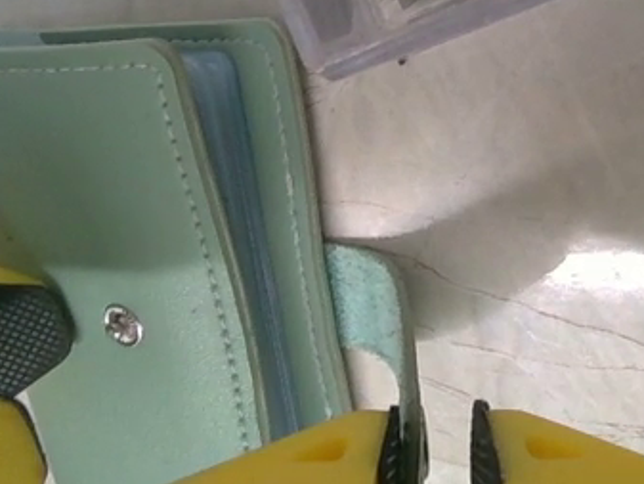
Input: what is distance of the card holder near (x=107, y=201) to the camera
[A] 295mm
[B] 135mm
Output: B
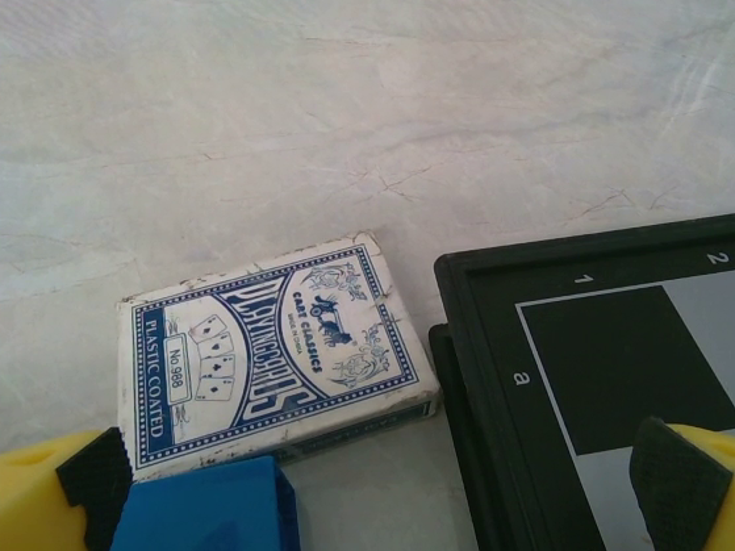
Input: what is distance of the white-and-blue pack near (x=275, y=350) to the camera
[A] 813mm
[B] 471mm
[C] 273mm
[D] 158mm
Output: D
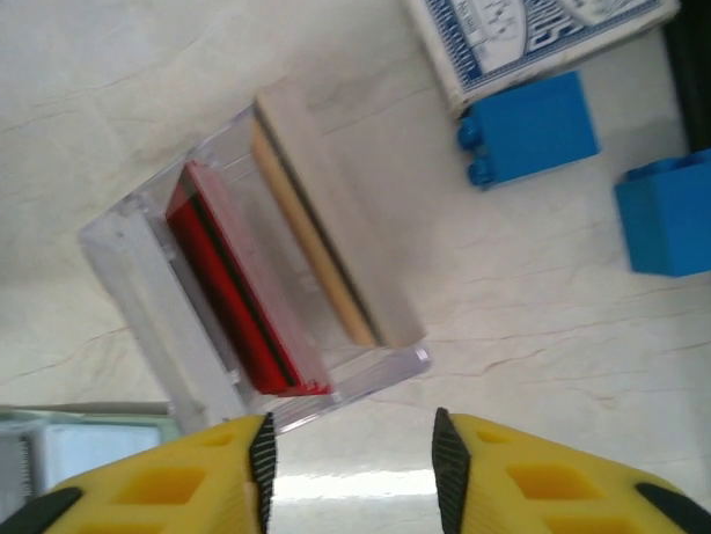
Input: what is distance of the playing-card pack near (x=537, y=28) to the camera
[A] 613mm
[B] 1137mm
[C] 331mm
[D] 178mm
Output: D
